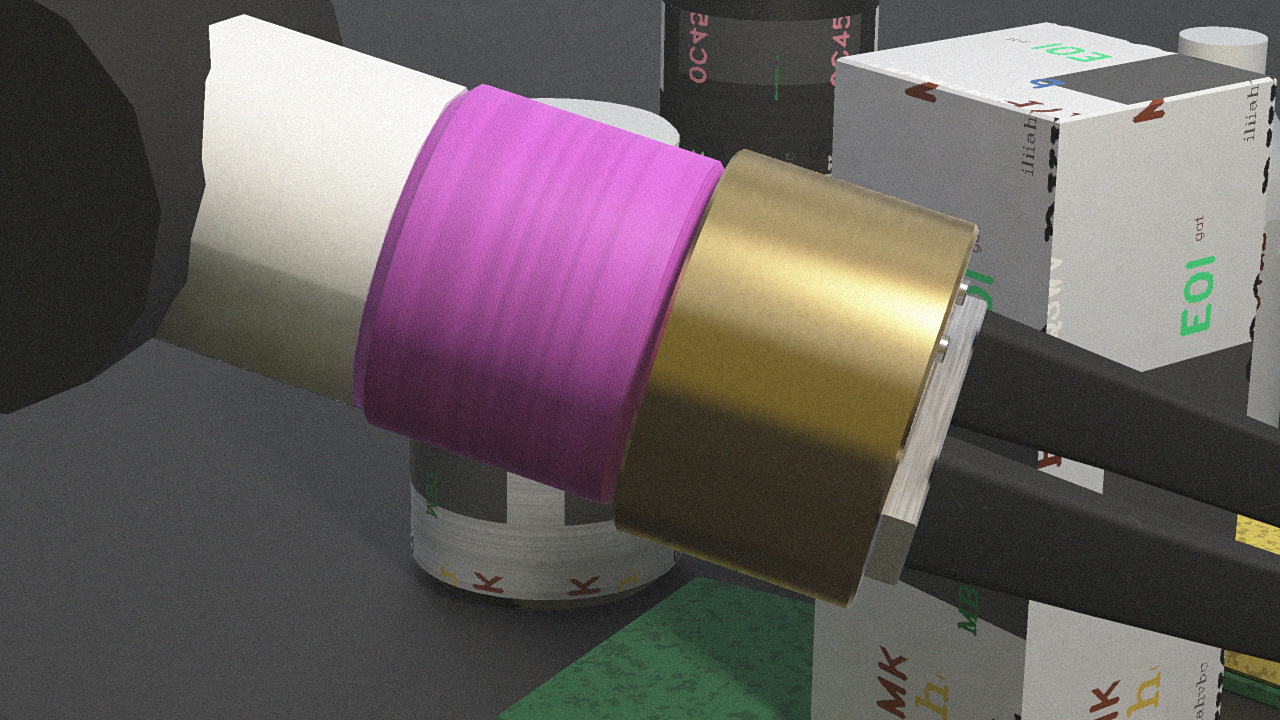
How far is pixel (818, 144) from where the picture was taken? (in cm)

97.2

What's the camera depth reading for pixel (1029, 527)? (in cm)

46.6

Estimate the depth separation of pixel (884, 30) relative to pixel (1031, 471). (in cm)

117.1

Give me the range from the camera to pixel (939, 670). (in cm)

66.2

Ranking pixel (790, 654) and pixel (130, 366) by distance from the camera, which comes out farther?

pixel (130, 366)

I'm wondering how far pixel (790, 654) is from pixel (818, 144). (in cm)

26.8

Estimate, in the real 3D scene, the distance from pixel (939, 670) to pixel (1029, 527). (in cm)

20.1

